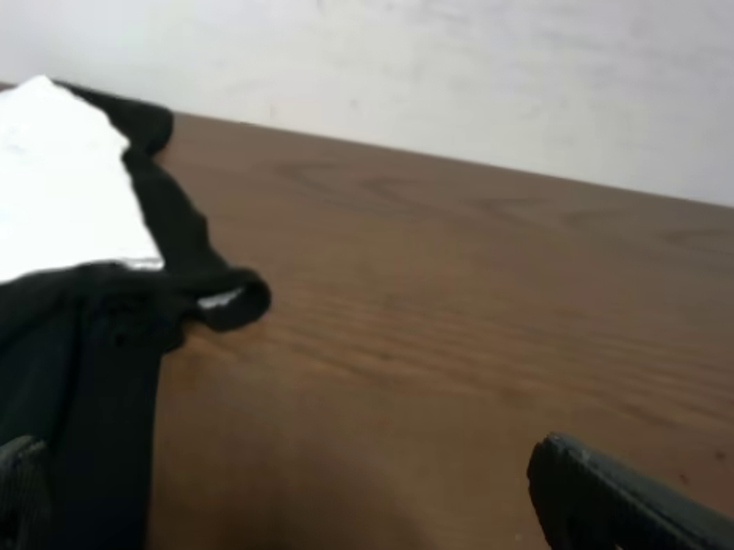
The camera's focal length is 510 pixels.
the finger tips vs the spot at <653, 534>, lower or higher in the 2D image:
higher
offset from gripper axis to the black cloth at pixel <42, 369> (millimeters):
120 to the left / 72 down
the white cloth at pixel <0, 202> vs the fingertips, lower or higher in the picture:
higher
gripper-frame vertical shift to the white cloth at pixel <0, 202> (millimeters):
27 down
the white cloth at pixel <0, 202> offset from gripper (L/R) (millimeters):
194 to the left
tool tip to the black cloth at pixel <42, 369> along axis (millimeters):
128
